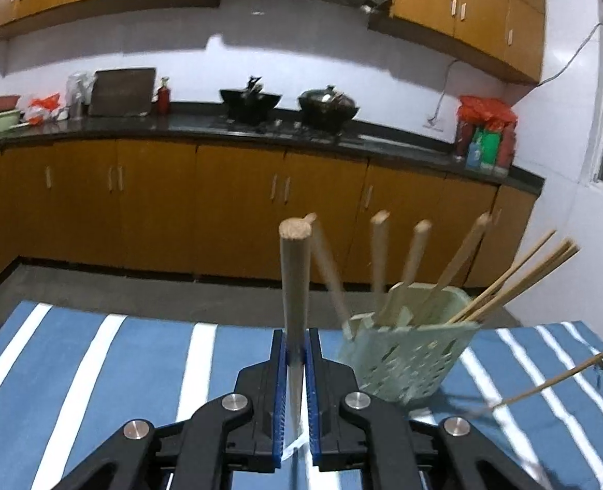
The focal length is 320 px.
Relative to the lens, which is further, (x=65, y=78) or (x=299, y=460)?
(x=65, y=78)

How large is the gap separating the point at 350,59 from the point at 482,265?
1.481 m

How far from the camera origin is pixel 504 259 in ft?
5.746

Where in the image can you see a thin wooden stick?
(572, 373)

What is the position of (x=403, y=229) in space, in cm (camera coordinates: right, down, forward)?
(51.7, -8.0, 157.0)

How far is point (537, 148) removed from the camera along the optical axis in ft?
5.155

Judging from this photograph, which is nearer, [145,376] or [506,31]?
[145,376]

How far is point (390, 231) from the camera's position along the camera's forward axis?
5.144ft

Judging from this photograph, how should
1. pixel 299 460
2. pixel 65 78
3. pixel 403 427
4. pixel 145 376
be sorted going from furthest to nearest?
pixel 65 78, pixel 145 376, pixel 299 460, pixel 403 427

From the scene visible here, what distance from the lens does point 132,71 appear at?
1488 mm

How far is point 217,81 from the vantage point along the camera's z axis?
164.1cm

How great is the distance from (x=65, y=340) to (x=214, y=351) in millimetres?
208

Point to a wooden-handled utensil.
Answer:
(295, 275)

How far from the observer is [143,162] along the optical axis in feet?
4.110

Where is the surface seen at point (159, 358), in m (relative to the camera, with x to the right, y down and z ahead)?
(-0.171, 0.136, 0.342)

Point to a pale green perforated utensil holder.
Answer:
(406, 352)

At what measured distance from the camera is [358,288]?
1732 millimetres

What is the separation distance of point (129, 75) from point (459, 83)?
6.912 ft

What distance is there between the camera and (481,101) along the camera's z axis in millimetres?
1743

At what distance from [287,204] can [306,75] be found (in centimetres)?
85.8

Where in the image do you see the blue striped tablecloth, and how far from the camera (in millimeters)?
[90,389], 273 millimeters
